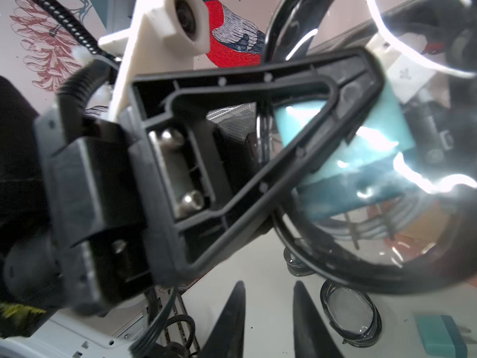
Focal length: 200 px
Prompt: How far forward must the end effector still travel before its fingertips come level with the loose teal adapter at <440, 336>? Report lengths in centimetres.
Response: Roughly 9.4 cm

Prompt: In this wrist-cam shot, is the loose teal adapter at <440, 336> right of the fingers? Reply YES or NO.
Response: YES

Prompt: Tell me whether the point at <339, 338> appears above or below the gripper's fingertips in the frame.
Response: Below

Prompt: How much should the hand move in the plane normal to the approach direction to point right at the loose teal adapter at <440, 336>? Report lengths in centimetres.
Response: Right 23.6 cm, down 21.8 cm

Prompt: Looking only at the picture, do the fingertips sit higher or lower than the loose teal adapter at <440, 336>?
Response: Higher

